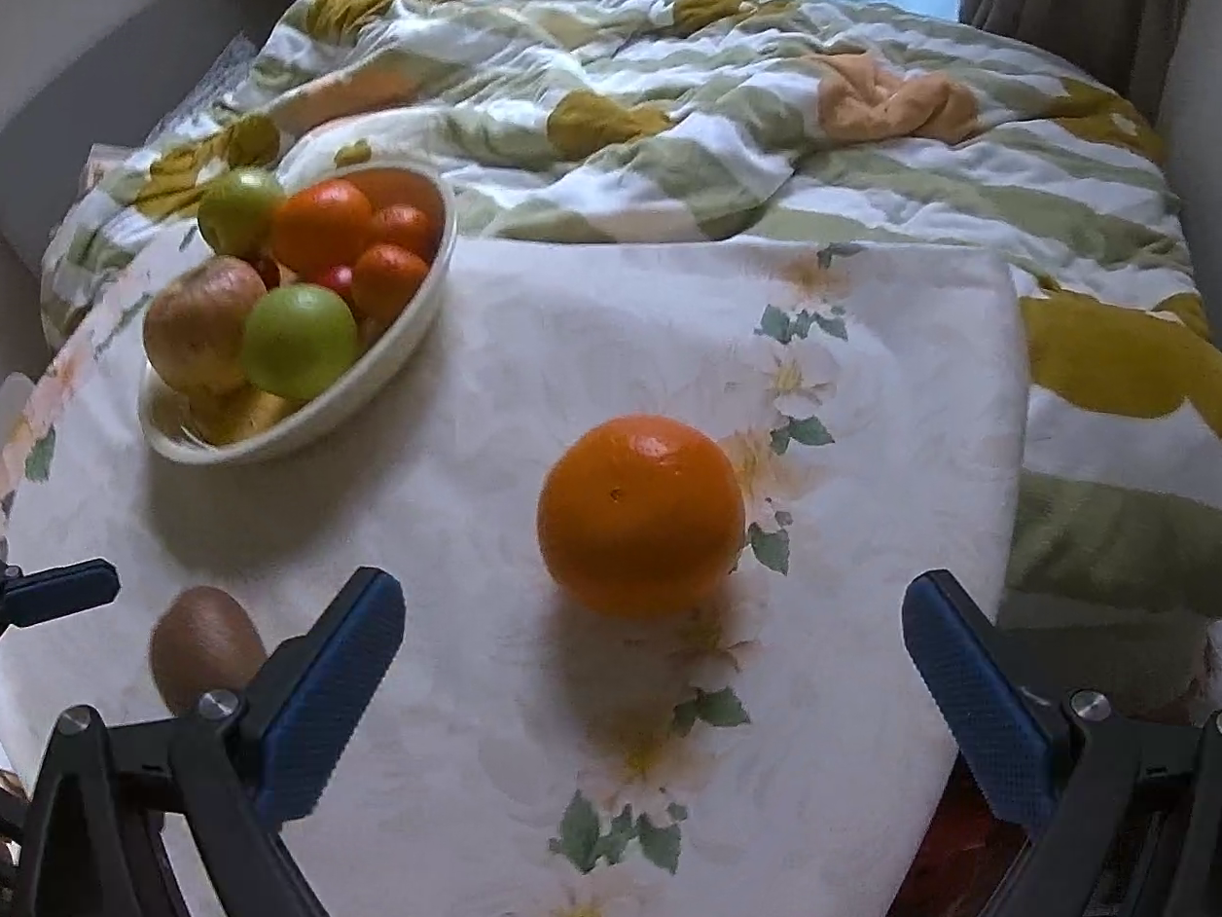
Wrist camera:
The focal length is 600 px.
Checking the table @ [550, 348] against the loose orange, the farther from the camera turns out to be the table.
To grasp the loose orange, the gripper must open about 0.057 metres.
